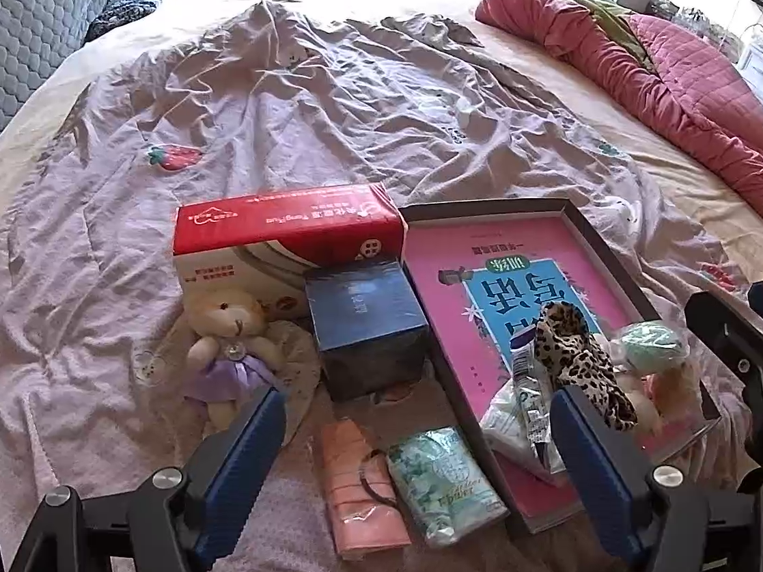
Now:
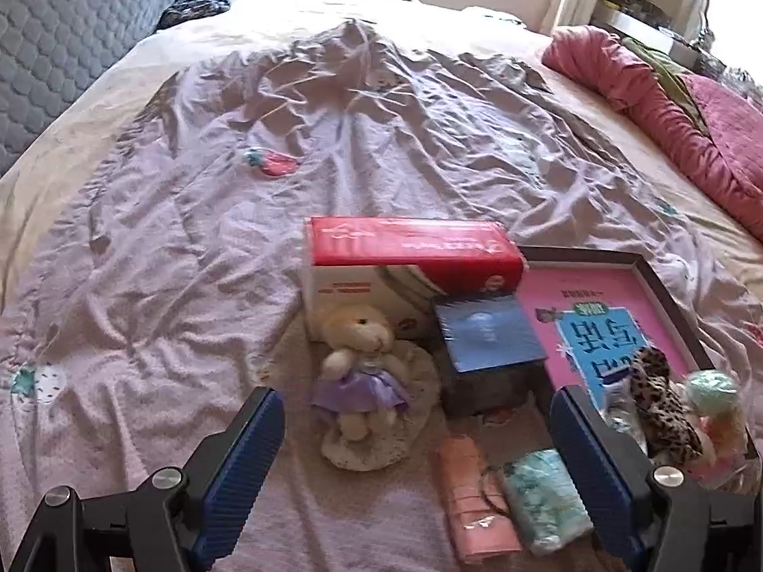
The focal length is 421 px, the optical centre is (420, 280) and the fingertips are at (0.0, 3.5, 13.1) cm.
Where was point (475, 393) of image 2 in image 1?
[352, 372]
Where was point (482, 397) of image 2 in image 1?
[362, 375]
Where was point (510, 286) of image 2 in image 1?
[391, 250]
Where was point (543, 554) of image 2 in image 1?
[438, 548]
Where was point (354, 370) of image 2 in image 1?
[218, 357]
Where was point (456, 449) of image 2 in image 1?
[339, 434]
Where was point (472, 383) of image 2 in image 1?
[342, 361]
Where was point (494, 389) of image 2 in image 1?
[372, 365]
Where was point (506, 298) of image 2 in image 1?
[389, 263]
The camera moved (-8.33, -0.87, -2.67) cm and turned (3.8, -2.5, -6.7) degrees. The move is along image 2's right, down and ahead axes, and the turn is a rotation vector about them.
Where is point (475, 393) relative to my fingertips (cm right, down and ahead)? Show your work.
Match in image 1: (352, 372)
Lens distortion: small
With the camera's turn undone = (352, 372) rotated by (-3.8, 2.5, 6.7) degrees = (358, 393)
Parallax in x = 358 − 475 = -117 px
Pixels from centre = 358 − 420 = -62 px
Depth = (focal length × move right − pixels from centre × move ahead) ÷ parallax = (421 × (-8.33) − (-62) × (-2.67)) ÷ (-117) = (-3506.93 − 165.54) ÷ (-117) = -3672.47 ÷ (-117) = 31.4 cm
Right of the camera ≈ 4.2 cm
Down from the camera ≈ 8.8 cm
From the fingertips = (right, down, depth) − fingertips = (4.2, 8.8, 31.4) − (0.0, 3.5, 13.1) = (4.2, 5.3, 18.3) cm
Would the fingertips close on that exact spot? no
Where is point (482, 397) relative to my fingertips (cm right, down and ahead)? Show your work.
Match in image 1: (362, 375)
Lens distortion: small
With the camera's turn undone = (362, 375) rotated by (-3.8, 2.5, 6.7) degrees = (367, 398)
Parallax in x = 367 − 482 = -115 px
Pixels from centre = 367 − 420 = -53 px
Depth = (focal length × move right − pixels from centre × move ahead) ÷ parallax = (421 × (-8.33) − (-53) × (-2.67)) ÷ (-115) = (-3506.93 − 141.51) ÷ (-115) = -3648.44 ÷ (-115) = 31.7 cm
Right of the camera ≈ 4.8 cm
Down from the camera ≈ 9.1 cm
From the fingertips = (right, down, depth) − fingertips = (4.8, 9.1, 31.7) − (0.0, 3.5, 13.1) = (4.8, 5.6, 18.6) cm
Would the fingertips close on that exact spot? no
